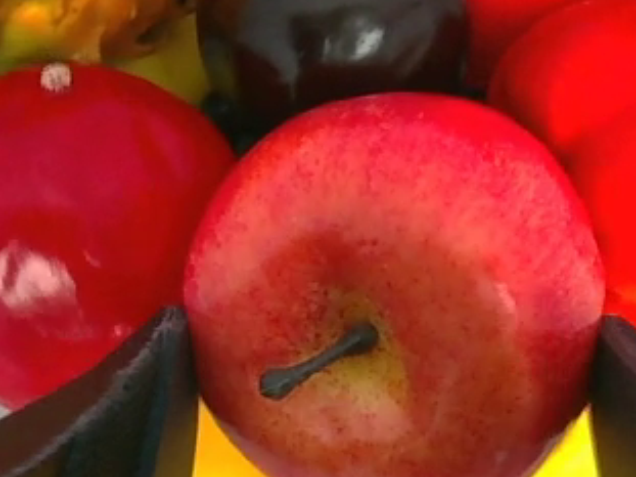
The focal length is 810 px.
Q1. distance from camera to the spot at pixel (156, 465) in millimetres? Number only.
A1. 113

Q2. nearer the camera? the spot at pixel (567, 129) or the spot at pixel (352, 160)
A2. spot at pixel (352, 160)

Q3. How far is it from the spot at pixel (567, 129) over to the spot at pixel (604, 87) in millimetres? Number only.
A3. 12

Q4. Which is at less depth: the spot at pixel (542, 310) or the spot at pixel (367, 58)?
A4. spot at pixel (542, 310)

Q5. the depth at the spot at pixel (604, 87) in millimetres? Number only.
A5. 159

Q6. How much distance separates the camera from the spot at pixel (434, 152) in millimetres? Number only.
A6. 123

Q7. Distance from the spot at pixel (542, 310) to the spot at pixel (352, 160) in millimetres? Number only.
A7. 37

